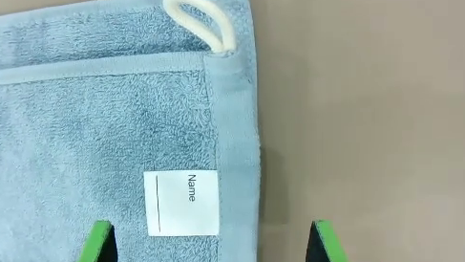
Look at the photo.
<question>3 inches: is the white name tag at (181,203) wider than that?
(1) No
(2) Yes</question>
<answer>(1) No</answer>
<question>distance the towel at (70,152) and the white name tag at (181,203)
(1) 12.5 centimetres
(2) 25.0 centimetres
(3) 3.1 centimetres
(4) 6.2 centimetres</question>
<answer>(4) 6.2 centimetres</answer>
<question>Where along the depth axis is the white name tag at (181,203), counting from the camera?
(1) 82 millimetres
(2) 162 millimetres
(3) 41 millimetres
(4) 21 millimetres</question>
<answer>(2) 162 millimetres</answer>
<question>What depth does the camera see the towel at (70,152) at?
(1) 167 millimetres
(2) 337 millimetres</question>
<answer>(1) 167 millimetres</answer>
